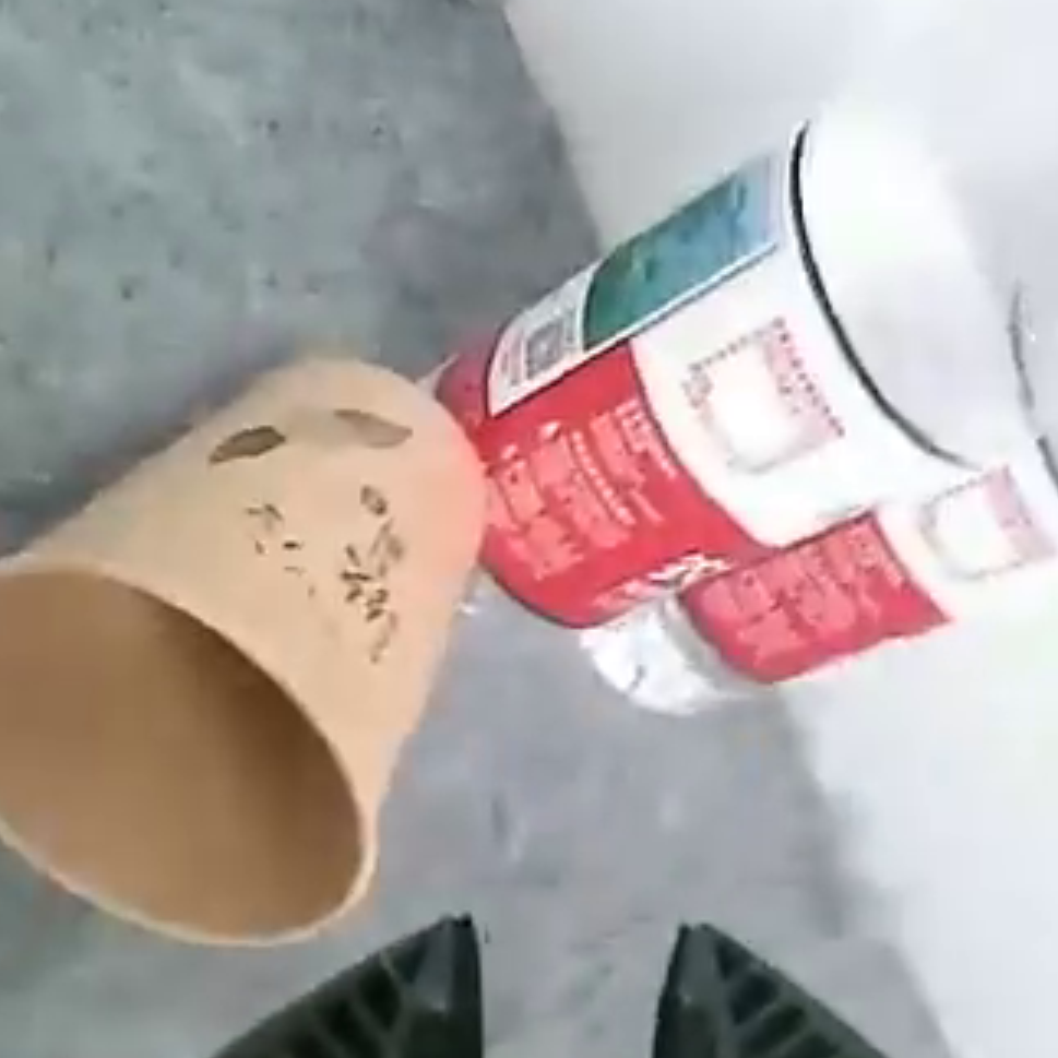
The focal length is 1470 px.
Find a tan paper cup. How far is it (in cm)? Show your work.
Position in the image: (175, 699)
Endpoints: (5, 839), (480, 529)
Apparent size = √((480 − 5)² + (839 − 529)²) = 567 px
Physical size ≈ 9.8 cm
Distance from the camera = focal length × physical size ÷ apparent size = 1470 × 9.8 ÷ 567 = 25.4 cm
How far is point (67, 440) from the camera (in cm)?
26.9
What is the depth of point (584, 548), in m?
0.287
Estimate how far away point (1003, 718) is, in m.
0.374
